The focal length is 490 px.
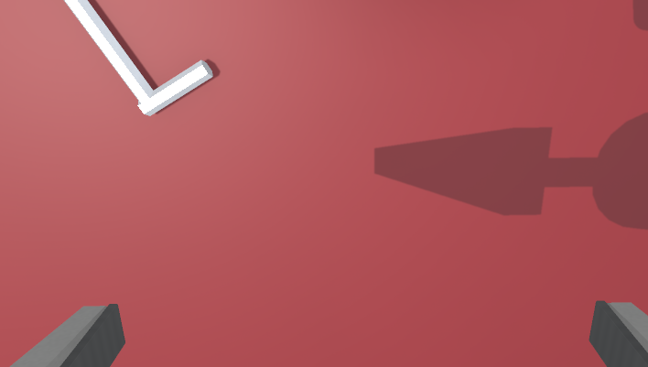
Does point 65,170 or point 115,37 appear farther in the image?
point 65,170

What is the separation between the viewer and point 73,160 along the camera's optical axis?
8.94 inches

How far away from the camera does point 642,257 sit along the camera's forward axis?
9.27 inches

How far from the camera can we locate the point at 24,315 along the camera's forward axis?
0.847 feet

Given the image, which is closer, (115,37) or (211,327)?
(115,37)

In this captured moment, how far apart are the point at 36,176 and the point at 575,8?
0.248 metres

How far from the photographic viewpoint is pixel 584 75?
0.205 meters

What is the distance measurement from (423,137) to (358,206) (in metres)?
0.044

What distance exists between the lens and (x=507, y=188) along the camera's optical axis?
22.5 cm

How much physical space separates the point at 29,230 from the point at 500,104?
227mm

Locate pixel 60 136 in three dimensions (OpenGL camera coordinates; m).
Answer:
(-0.117, 0.021, -0.223)

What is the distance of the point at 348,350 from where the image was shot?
0.855 feet

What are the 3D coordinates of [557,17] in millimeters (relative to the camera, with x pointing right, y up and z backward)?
(97, 69, -197)

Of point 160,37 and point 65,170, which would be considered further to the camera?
point 65,170

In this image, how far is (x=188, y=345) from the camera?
10.32 inches

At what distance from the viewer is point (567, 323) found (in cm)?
25.0

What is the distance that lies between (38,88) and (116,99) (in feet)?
0.108

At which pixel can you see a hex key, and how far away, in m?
(112, 46), 0.201 m
